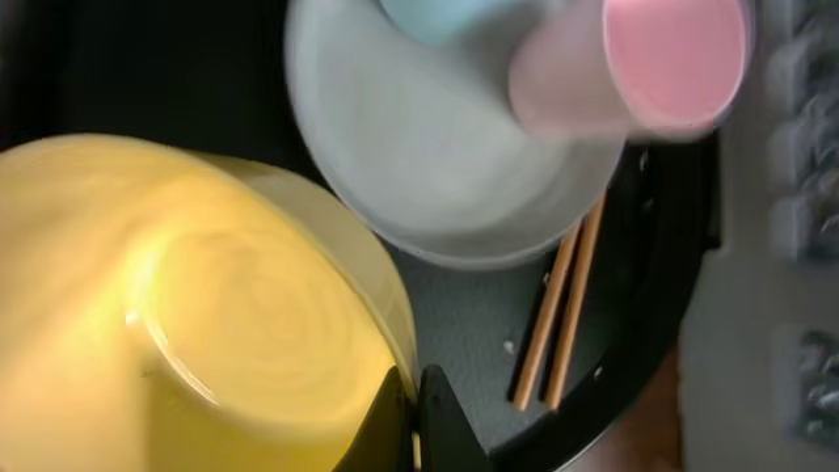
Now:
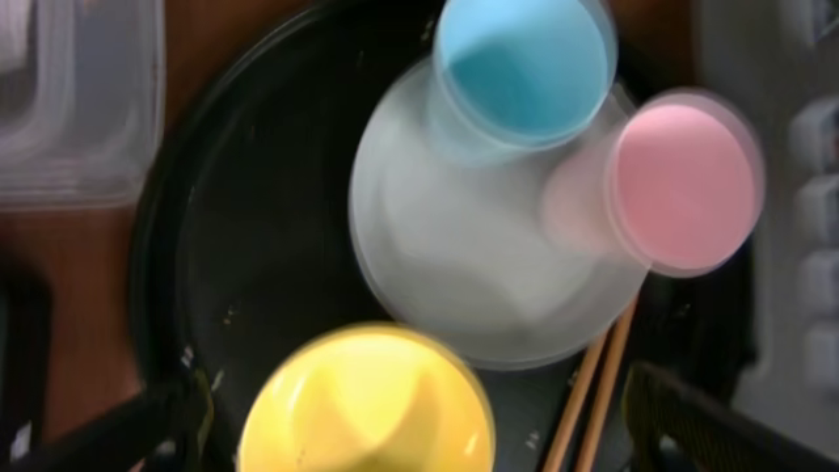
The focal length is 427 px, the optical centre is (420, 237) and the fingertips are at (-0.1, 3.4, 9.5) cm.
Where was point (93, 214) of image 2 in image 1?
out of view
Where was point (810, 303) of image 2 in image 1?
[776, 181]
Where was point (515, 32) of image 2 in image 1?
out of view
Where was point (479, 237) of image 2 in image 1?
[437, 124]
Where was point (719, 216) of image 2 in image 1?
[709, 68]
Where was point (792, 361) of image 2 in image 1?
[755, 238]
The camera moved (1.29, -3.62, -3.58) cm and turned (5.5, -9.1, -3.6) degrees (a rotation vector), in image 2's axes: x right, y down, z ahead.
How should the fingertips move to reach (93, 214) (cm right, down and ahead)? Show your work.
In image 1: out of view, so can't triangulate
Depth by eye ≈ 23.2 cm
Right of the camera ≈ -18.0 cm
Down from the camera ≈ -1.3 cm
Offset = (right, down, depth) − fingertips = (-18.0, -1.3, 23.2) − (-0.1, 3.4, 9.5) = (-17.9, -4.7, 13.7) cm
Is that point where the fingertips would close? no
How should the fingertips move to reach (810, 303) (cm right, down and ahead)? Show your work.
In image 1: (776, 181)
Lens distortion: small
With the camera's turn undone = (776, 181) rotated by (-5.5, 9.1, 3.6) degrees = (909, 245)
Parallax in x = 909 − 810 = 99 px
Pixels from centre = 909 − 420 = 489 px
Depth = (focal length × move right − pixels from centre × move ahead) ÷ parallax = (427 × 1.29 − 489 × (-3.58)) ÷ 99 = (550.83 − (-1750.62)) ÷ 99 = 2301.45 ÷ 99 = 23.2 cm
Right of the camera ≈ 21.5 cm
Down from the camera ≈ 3.6 cm
Offset = (right, down, depth) − fingertips = (21.5, 3.6, 23.2) − (-0.1, 3.4, 9.5) = (21.6, 0.2, 13.7) cm
Is that point where the fingertips would close? no
